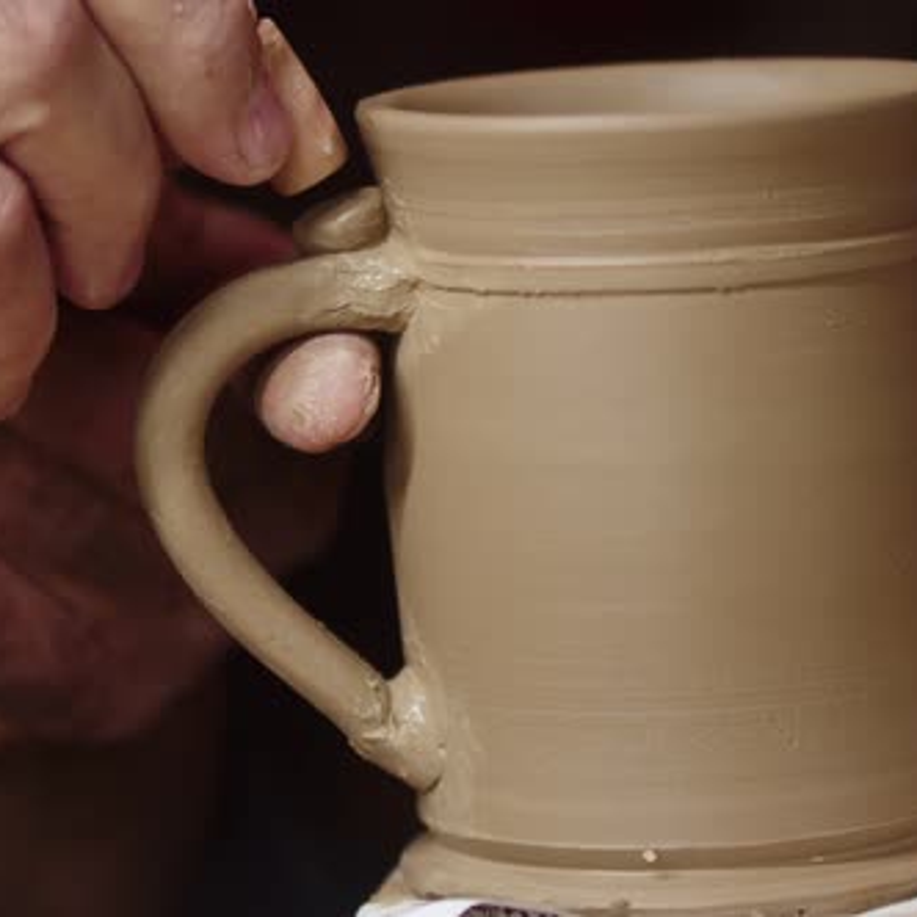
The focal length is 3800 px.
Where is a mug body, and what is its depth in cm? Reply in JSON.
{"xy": [683, 459], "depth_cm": 58.8}
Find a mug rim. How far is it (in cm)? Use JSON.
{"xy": [617, 78], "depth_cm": 64.7}
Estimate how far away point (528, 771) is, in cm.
60.8
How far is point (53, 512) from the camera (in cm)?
75.1
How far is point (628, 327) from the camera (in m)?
0.59
